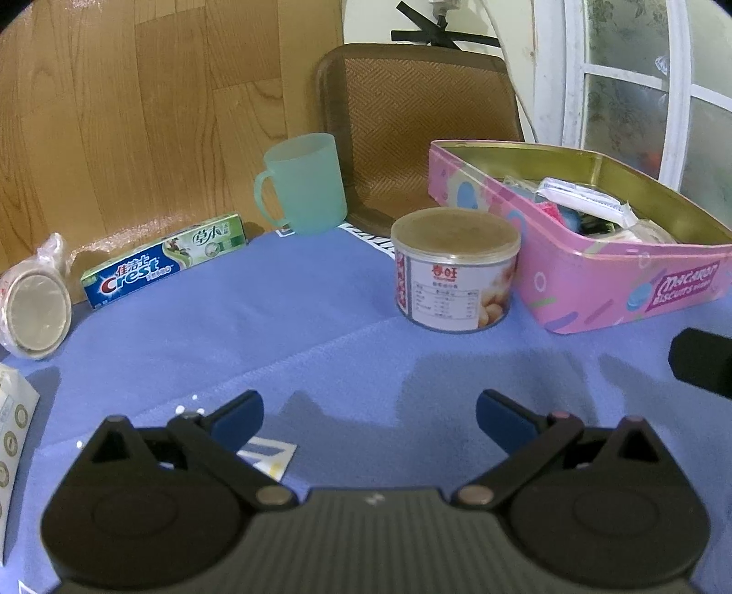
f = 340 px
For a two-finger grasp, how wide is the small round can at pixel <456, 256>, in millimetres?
About 73 millimetres
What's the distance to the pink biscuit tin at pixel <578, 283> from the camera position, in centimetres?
About 17.8 centimetres
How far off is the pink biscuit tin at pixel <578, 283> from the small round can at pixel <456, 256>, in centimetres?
About 7.9 centimetres
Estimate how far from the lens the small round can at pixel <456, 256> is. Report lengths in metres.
About 0.181 metres
